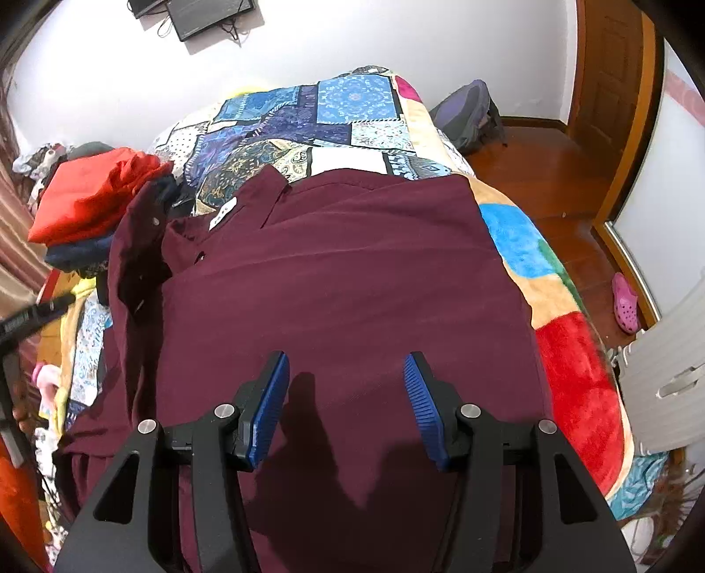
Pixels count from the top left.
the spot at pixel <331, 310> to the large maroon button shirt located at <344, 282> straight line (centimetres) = 2.5
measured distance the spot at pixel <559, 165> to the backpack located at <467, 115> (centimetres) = 63.2
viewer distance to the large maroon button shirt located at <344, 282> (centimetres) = 18.6
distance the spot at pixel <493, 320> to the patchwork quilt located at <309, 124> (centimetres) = 59.9
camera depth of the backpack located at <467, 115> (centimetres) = 102.5
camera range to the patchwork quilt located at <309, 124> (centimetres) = 54.8
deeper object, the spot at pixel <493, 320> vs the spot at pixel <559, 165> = spot at pixel <559, 165>
